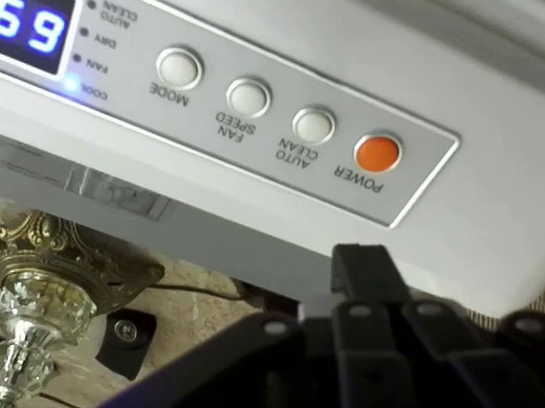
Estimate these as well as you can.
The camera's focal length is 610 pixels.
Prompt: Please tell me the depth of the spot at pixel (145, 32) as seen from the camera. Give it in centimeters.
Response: 19.8 centimeters.

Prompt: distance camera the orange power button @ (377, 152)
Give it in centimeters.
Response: 22.5 centimeters.

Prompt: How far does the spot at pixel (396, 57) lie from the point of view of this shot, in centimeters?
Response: 20.4 centimeters.

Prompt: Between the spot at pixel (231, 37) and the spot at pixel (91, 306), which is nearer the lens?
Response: The spot at pixel (231, 37).

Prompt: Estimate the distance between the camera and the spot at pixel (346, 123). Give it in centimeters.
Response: 21.9 centimeters.

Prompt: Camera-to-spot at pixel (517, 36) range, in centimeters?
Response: 21.1 centimeters.

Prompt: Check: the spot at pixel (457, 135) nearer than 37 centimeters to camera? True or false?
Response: True.

